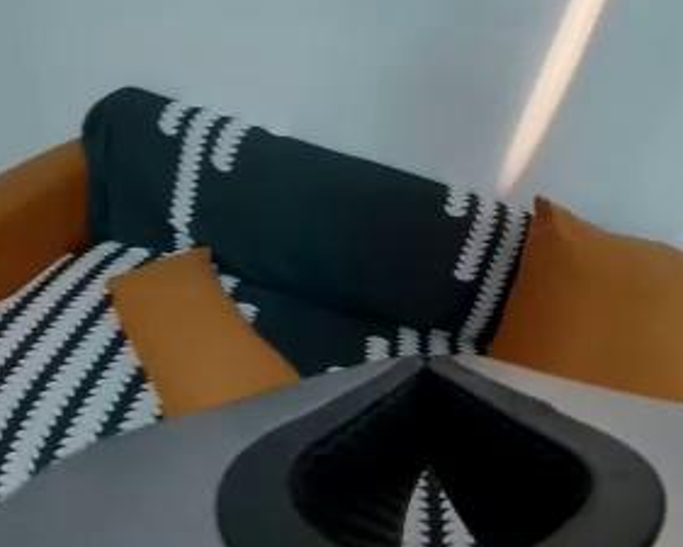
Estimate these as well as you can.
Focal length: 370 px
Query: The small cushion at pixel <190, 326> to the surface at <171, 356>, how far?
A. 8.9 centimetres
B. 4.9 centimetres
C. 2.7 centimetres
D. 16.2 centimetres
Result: B.
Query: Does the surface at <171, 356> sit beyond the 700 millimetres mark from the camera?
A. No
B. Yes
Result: A.
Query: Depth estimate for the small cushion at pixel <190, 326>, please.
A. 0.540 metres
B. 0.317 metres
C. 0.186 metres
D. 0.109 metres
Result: A.
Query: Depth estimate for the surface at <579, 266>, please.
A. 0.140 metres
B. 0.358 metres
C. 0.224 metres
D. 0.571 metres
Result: D.
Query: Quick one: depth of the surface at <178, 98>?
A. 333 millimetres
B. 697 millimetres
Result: B.
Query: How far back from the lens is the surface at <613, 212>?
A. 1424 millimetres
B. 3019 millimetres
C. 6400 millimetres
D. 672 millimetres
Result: D.
